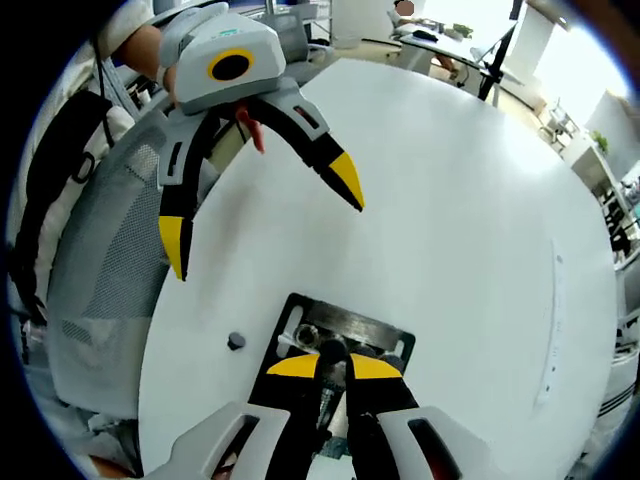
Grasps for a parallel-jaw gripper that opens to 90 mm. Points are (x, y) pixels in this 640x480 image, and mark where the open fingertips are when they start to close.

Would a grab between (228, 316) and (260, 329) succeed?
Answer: No

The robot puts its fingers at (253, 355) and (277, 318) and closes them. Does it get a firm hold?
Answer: No

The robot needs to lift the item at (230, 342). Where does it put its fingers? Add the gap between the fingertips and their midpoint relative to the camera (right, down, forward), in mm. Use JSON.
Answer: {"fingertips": [[232, 321], [239, 359]], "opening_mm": 42, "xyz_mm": [-100, 92, 198]}

